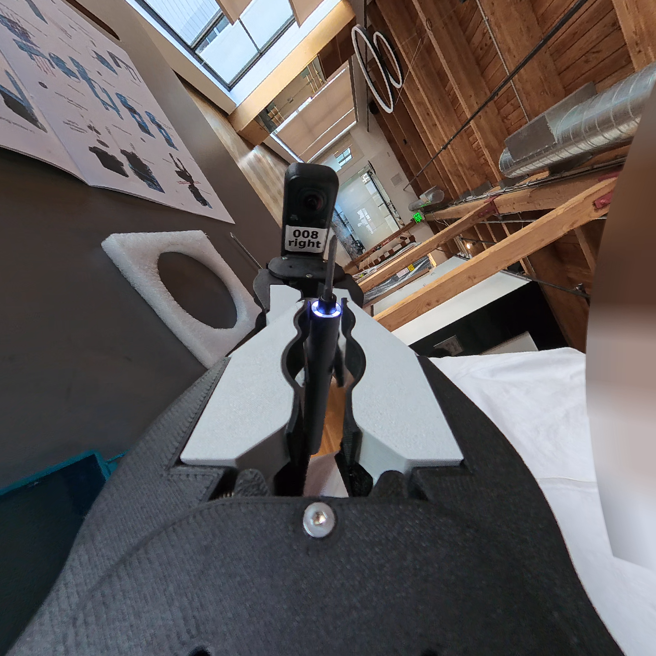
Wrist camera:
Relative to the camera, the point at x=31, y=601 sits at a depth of four inches.
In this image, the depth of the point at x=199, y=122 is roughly twenty-one inches.
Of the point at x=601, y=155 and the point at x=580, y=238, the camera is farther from the point at x=580, y=238.
